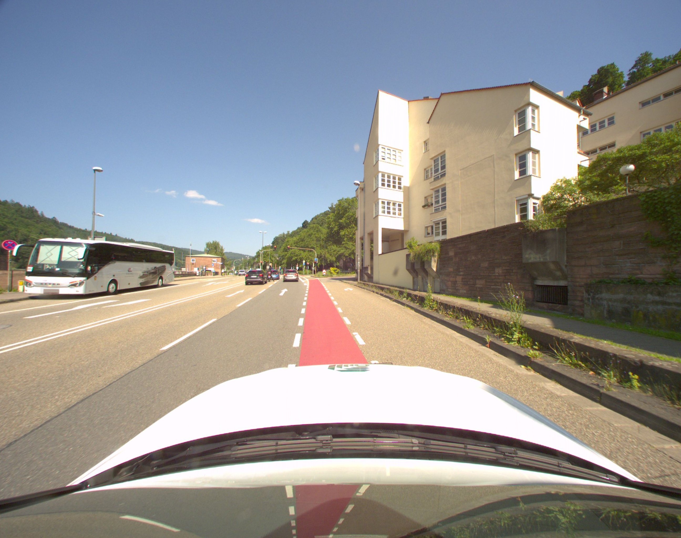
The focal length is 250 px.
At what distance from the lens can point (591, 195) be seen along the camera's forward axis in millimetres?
13131

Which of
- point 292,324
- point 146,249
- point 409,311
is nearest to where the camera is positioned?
point 292,324

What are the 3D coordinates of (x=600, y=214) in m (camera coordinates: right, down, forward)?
(6.99, -1.42, 6.97)

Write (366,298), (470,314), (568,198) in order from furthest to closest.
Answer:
(568,198), (366,298), (470,314)

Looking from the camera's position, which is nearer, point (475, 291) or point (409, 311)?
point (409, 311)

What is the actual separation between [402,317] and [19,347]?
9.09m

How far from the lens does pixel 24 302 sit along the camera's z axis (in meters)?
13.2

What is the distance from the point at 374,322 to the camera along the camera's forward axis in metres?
7.35

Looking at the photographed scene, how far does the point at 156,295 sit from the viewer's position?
17.0 metres

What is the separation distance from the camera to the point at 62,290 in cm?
1376

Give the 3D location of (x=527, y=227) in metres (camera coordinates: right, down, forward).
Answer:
(6.28, -1.37, 8.81)

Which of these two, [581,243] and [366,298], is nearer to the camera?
[581,243]

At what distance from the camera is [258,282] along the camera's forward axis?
2532 cm

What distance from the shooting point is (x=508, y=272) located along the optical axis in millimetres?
9848

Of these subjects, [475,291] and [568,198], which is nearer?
[475,291]

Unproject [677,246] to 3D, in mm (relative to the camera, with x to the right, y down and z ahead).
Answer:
(7227, -456, 5545)

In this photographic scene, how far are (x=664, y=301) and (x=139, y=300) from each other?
1949 centimetres

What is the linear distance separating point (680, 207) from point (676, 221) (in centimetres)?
31

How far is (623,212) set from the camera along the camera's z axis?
6484 millimetres

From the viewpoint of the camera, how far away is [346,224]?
6221 centimetres

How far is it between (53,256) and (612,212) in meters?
24.5

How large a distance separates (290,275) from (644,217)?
93.1 ft

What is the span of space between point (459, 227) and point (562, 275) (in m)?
11.8
